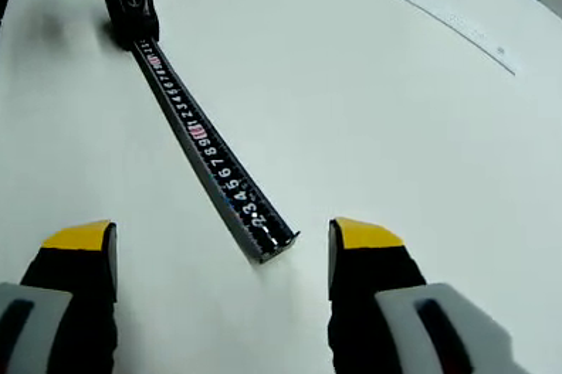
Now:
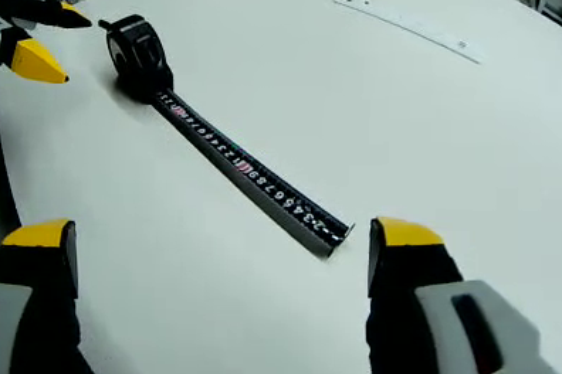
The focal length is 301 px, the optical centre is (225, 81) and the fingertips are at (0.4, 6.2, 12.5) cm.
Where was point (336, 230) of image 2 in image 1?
[278, 234]
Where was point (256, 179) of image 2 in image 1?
[205, 148]
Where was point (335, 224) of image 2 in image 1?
[279, 225]
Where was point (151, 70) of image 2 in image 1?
[134, 14]
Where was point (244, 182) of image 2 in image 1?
[191, 149]
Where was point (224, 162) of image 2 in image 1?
[178, 122]
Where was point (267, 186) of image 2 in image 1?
[215, 159]
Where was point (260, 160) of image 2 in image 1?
[217, 128]
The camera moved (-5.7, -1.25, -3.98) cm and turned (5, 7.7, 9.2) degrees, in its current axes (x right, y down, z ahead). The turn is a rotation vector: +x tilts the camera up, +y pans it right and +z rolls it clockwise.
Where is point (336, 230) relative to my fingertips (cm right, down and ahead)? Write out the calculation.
Match in image 1: (278, 234)
Lens distortion: too large to triangulate
Estimated depth ≈ 19.0 cm
Right of the camera ≈ 8.2 cm
Down from the camera ≈ 11.0 cm
From the fingertips = (right, down, depth) - fingertips = (8.2, 11.0, 19.0) - (0.4, 6.2, 12.5) = (7.8, 4.8, 6.5) cm
Between the fingers? no
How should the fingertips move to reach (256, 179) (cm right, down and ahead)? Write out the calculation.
Match in image 1: (205, 148)
Lens distortion: small
With the camera's turn undone = (205, 148) rotated by (-5, -7.7, -9.2) degrees = (177, 183)
Disparity in x = 177 - 256 = -79 px
Pixels from centre = 177 - 225 = -48 px
Depth = (focal length × move right - pixels from centre × move ahead) / disparity = (301 × (-5.7) - (-48) × (-3.98)) / (-79) = (-1715.7 - 191.04) / (-79) = -1906.74 / (-79) = 24.1 cm
Right of the camera ≈ 2.6 cm
Down from the camera ≈ 8.2 cm
From the fingertips = (right, down, depth) - fingertips = (2.6, 8.2, 24.1) - (0.4, 6.2, 12.5) = (2.2, 2.0, 11.6) cm
Between the fingers? no
